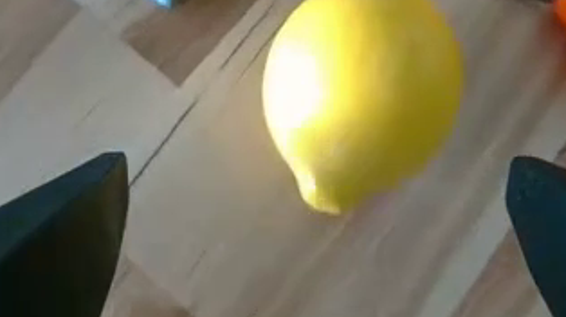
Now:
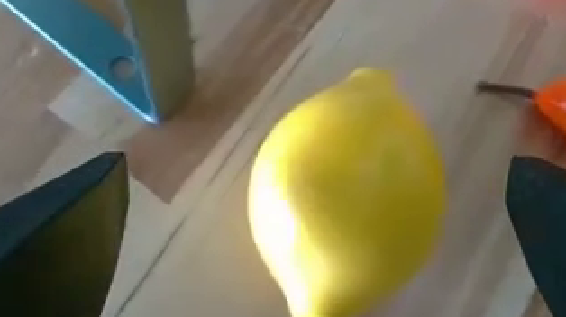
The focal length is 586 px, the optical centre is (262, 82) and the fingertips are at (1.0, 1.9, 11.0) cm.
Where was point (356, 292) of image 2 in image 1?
[364, 181]
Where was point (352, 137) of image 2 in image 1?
[373, 28]
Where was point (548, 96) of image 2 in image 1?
out of view
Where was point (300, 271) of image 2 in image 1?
[312, 157]
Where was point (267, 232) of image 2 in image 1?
[279, 121]
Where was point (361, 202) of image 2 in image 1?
[378, 95]
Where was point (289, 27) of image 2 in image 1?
out of view
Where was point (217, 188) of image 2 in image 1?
[230, 71]
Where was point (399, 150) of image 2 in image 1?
[420, 44]
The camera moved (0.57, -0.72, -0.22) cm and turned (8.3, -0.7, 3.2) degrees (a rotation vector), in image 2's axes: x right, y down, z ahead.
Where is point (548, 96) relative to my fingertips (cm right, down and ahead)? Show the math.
In image 1: out of view, so can't triangulate
Estimated depth ~ 15.8 cm
Right of the camera = (x - centre x) * depth / focal length = (548 - 262) * 15.8 / 586 = 7.7 cm
Down from the camera = (y - centre y) * depth / focal length = (96 - 82) * 15.8 / 586 = 0.4 cm
Offset = (right, down, depth) - fingertips = (7.7, 0.4, 15.8) - (1.0, 1.9, 11.0) = (6.7, -1.5, 4.8) cm
Would the fingertips close on that exact spot? no
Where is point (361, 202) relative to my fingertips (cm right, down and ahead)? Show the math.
In image 1: (378, 95)
Lens distortion: small
Corrected for the turn = (378, 95) rotated by (-8.3, 0.7, -3.2) degrees = (390, 174)
Parallax in x = 390 - 361 = 29 px
Pixels from centre = 390 - 262 = 128 px
Depth = (focal length * move right - pixels from centre * move ahead) / parallax = (586 * 0.57 - 128 * (-0.22)) / 29 = (334.02 - (-28.16)) / 29 = 362.18 / 29 = 12.5 cm
Right of the camera = (x - centre x) * depth / focal length = (361 - 262) * 12.5 / 586 = 2.1 cm
Down from the camera = (y - centre y) * depth / focal length = (202 - 82) * 12.5 / 586 = 2.6 cm
Offset = (right, down, depth) - fingertips = (2.1, 2.6, 12.5) - (1.0, 1.9, 11.0) = (1.1, 0.7, 1.5) cm
Would the fingertips close on that exact spot? maybe
